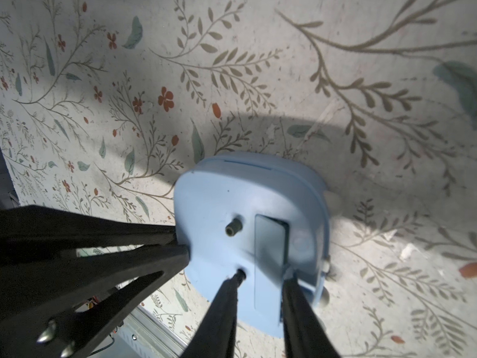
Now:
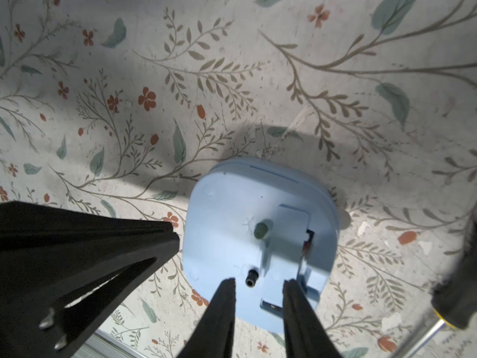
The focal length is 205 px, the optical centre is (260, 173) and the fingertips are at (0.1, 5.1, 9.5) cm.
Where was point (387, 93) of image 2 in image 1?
[453, 75]
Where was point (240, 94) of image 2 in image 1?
[256, 88]
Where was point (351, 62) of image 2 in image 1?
[397, 36]
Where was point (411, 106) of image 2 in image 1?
out of view
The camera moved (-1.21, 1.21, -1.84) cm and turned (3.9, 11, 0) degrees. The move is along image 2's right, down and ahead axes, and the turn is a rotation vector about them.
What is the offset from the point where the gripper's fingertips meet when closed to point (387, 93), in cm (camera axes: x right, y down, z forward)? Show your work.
Same point in image 1: (453, 75)
Lens distortion: small
Corrected for the turn = (453, 75) rotated by (-3.9, -11, 0) degrees = (386, 104)
Disparity in y = 104 - 93 = 11 px
Pixels from centre = 104 - 173 = -69 px
Depth = (focal length × move down - pixels from centre × move ahead) / disparity = (205 × 1.21 - (-69) × (-1.84)) / 11 = (248.05 - 126.96) / 11 = 121.09 / 11 = 11.0 cm
Right of the camera ≈ 6.9 cm
Down from the camera ≈ -4.0 cm
Offset = (right, down, depth) - fingertips = (6.9, -4.0, 11.0) - (0.1, 5.1, 9.5) = (6.8, -9.1, 1.5) cm
Would the fingertips close on that exact spot? no
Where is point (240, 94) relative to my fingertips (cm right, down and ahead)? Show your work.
Same point in image 1: (256, 88)
Lens distortion: small
Corrected for the turn = (256, 88) rotated by (-3.9, -11, 0) degrees = (217, 102)
Disparity in x = 217 - 240 = -23 px
Pixels from centre = 217 - 260 = -43 px
Depth = (focal length × move right - pixels from centre × move ahead) / disparity = (205 × (-1.21) - (-43) × (-1.84)) / (-23) = (-248.05 - 79.12) / (-23) = -327.17 / (-23) = 14.2 cm
Right of the camera ≈ -1.4 cm
Down from the camera ≈ -5.1 cm
Offset = (right, down, depth) - fingertips = (-1.4, -5.1, 14.2) - (0.1, 5.1, 9.5) = (-1.5, -10.2, 4.7) cm
Would the fingertips close on that exact spot? no
